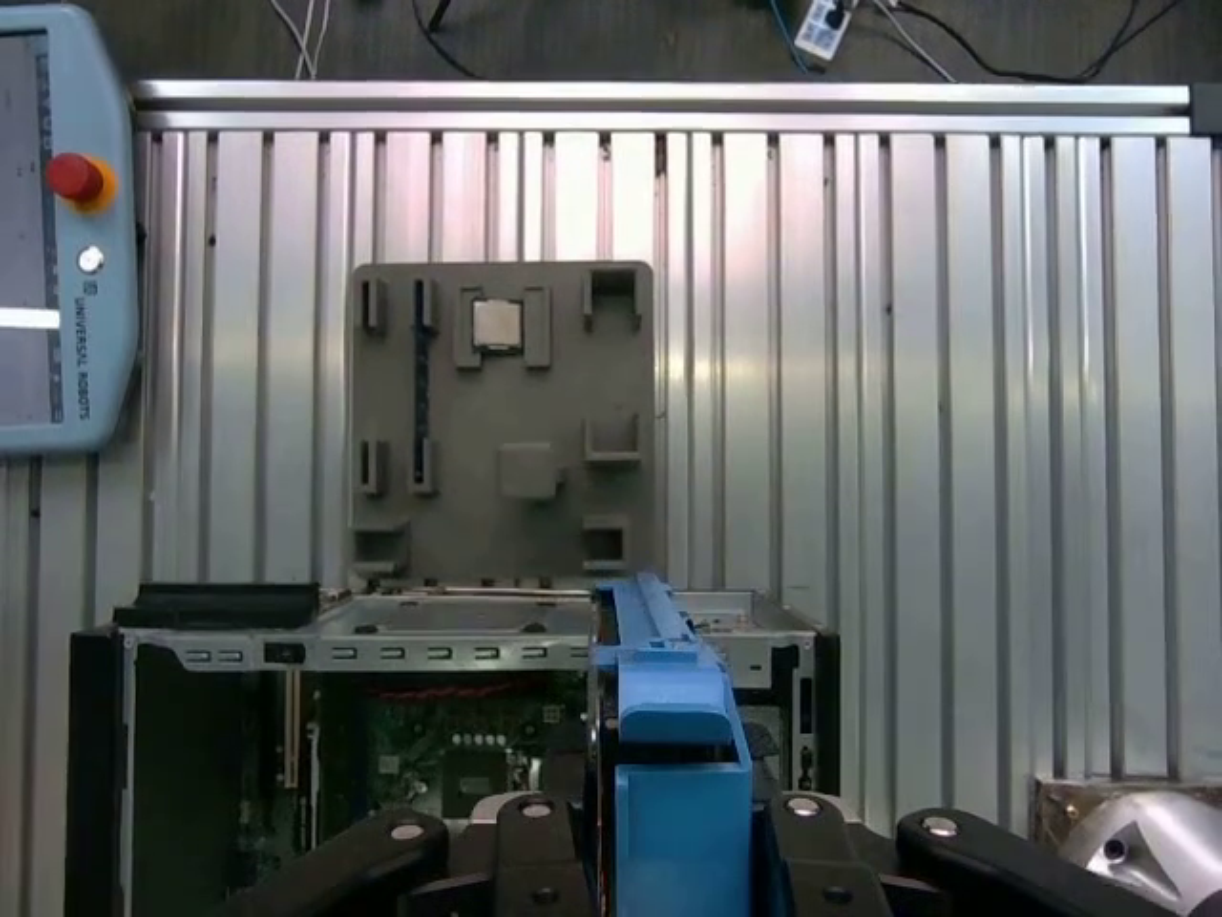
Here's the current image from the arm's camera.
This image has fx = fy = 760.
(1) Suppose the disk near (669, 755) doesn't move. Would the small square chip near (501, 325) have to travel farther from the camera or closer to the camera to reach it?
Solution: closer
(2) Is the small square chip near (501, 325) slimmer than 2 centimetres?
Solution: no
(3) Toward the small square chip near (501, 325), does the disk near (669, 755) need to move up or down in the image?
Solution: up
